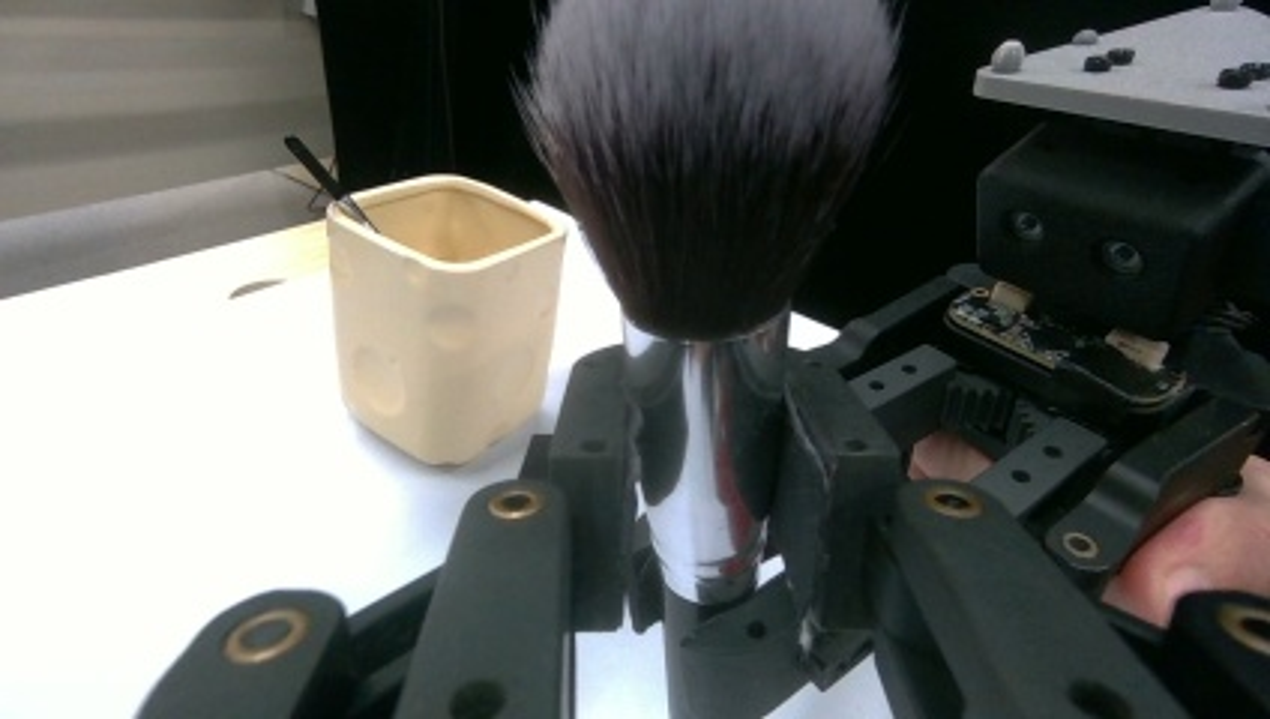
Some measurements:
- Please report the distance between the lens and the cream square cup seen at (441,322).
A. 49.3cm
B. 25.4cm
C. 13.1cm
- B
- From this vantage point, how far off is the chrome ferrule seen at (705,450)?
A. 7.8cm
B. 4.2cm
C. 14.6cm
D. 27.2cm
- A
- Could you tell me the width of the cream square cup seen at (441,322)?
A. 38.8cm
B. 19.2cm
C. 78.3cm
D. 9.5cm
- D
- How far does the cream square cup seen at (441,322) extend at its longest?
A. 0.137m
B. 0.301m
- A
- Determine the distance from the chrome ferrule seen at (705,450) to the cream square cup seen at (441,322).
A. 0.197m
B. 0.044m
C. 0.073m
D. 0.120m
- A
